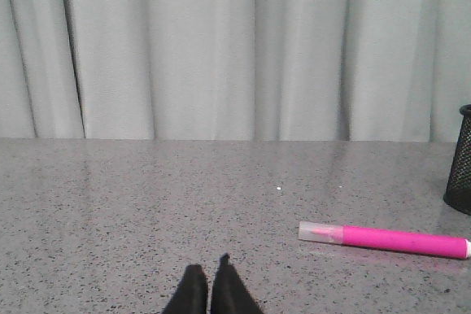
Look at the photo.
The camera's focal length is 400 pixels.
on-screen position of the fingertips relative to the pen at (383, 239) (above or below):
below
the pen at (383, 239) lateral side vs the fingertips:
right
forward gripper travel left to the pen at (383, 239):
18.7 centimetres
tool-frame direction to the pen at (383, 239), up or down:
down
